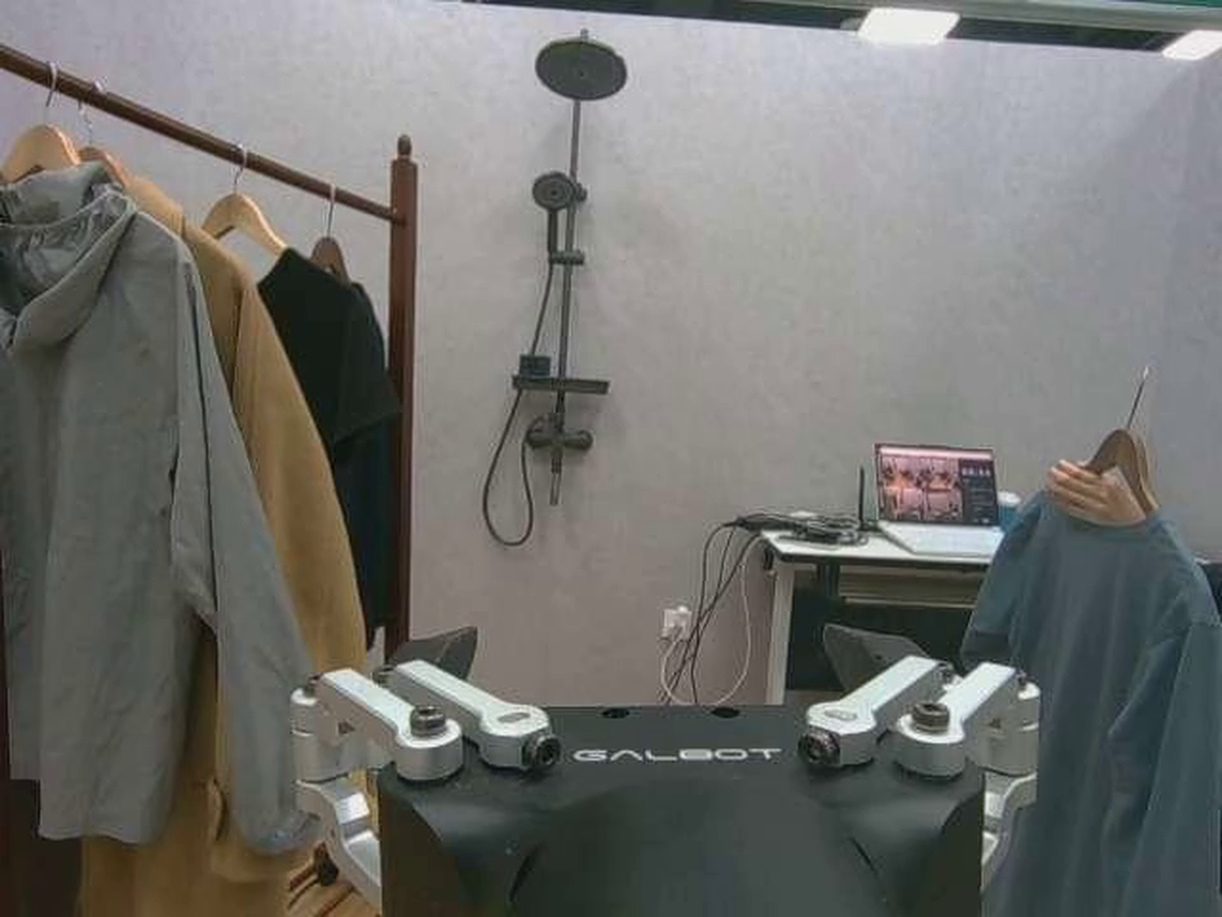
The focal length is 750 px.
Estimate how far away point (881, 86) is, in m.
2.214
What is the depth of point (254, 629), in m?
0.729
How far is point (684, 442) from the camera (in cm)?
230.3
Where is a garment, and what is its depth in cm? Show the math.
Location: (138, 539)
Endpoints: (135, 206), (165, 821)
Size in the image = √((165 − 135)² + (821 − 206)²) = 616 px
True size ≈ 63.5 cm
Depth = focal length × true size ÷ size in the image = 750 × 63.5 ÷ 616 = 77.3 cm
